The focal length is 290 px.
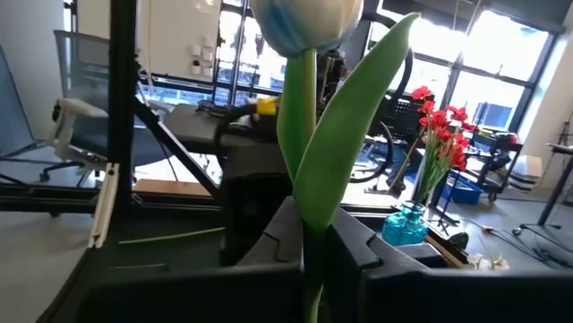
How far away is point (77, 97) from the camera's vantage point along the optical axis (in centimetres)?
213.3

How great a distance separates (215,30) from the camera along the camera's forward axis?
3.061m

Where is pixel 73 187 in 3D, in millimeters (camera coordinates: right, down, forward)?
(-458, 55, 603)

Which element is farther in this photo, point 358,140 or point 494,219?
point 494,219

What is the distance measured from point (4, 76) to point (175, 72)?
1.398m

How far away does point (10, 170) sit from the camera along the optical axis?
2371mm

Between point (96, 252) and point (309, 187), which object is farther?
point (96, 252)

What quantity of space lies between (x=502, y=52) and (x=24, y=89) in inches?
222.08

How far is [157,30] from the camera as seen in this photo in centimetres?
288.4

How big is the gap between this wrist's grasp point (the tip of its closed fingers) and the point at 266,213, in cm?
5.4

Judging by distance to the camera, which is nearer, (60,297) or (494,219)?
(60,297)

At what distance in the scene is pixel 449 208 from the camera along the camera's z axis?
11.844 ft

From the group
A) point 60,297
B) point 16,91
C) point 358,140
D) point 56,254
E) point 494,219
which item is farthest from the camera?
point 494,219

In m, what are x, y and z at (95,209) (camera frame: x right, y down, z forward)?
(-0.389, 0.094, 0.569)

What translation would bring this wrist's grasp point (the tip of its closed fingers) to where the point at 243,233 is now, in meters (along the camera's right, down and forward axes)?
(-0.037, 0.022, 0.053)

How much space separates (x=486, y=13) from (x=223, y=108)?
4038mm

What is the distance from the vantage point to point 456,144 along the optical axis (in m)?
0.525

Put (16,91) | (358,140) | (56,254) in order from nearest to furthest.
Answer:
(358,140) < (56,254) < (16,91)

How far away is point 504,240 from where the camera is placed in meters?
3.020

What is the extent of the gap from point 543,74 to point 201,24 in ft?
15.579

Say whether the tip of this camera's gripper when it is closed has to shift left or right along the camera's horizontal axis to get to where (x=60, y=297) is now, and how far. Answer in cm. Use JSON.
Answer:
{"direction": "left", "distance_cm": 31.8}

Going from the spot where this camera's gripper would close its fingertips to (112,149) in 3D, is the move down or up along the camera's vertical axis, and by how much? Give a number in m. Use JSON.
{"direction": "up", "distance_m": 0.042}

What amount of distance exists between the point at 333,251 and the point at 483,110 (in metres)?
5.069

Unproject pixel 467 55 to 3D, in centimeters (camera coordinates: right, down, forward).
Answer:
(236.5, -143.2, 388.4)

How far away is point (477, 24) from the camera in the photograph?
3.767m

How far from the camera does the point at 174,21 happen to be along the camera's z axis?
291.0 centimetres

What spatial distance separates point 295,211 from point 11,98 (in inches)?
142.37
